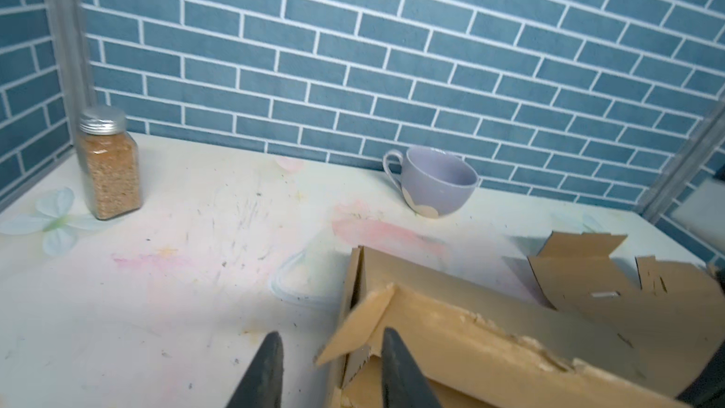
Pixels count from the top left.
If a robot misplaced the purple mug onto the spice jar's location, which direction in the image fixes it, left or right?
right
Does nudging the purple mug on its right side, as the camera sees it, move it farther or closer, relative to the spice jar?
closer
